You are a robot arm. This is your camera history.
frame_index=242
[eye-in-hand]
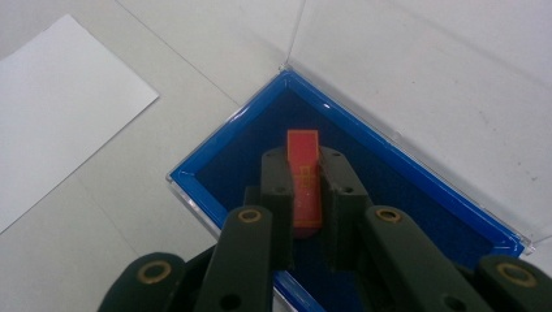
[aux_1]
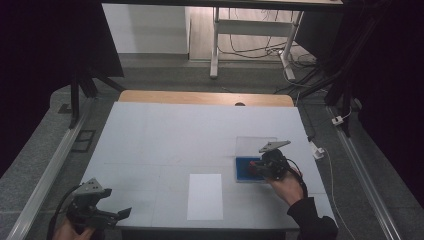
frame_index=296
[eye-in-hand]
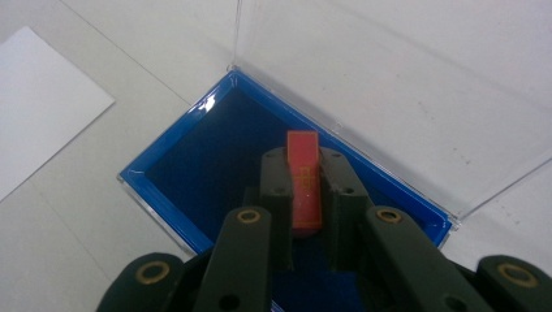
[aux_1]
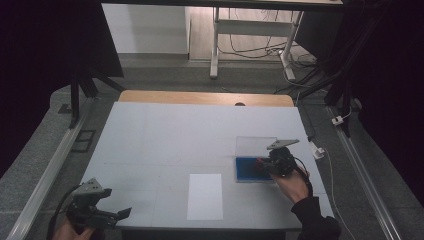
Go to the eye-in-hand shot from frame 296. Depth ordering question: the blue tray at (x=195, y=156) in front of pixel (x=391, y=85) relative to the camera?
Yes.
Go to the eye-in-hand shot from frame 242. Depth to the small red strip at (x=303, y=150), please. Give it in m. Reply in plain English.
It's about 0.098m away.
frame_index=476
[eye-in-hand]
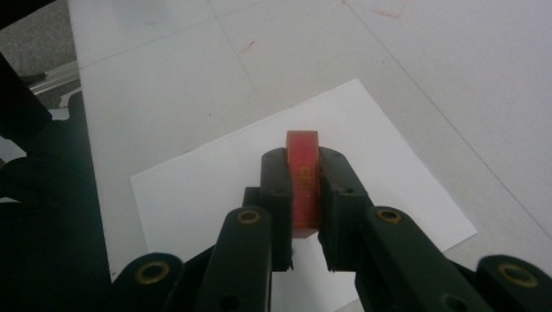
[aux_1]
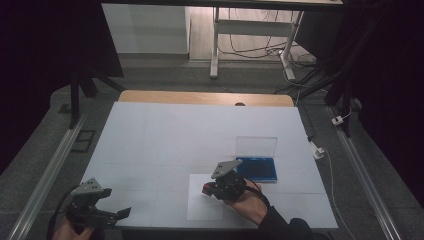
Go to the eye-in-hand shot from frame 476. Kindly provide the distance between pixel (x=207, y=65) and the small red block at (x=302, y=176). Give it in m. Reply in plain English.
I'd say 0.133m.
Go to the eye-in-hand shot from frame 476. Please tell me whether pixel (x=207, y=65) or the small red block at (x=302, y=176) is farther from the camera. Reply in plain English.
Pixel (x=207, y=65) is further away.
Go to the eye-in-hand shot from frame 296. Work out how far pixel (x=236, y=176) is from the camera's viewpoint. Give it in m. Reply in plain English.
Maybe 0.135m.
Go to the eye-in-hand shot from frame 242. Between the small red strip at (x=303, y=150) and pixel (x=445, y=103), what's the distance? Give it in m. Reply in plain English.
Best guess: 0.106m.
